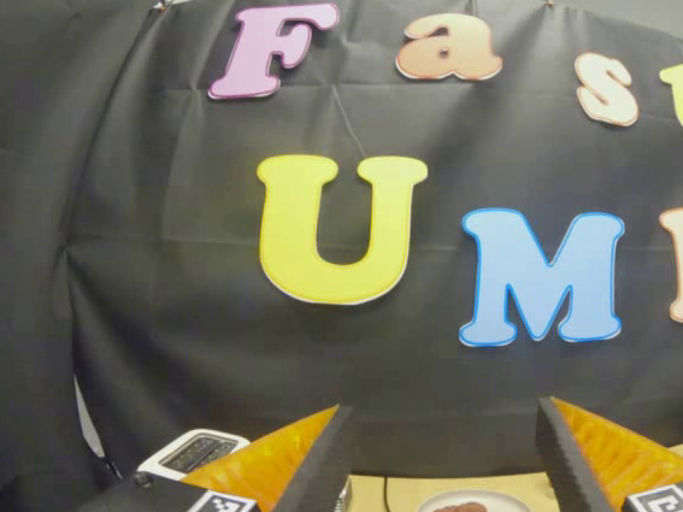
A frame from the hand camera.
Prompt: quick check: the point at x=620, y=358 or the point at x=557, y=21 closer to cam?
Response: The point at x=620, y=358.

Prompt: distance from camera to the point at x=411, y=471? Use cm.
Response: 68.0 centimetres.

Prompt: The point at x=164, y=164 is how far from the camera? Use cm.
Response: 77.6 centimetres.

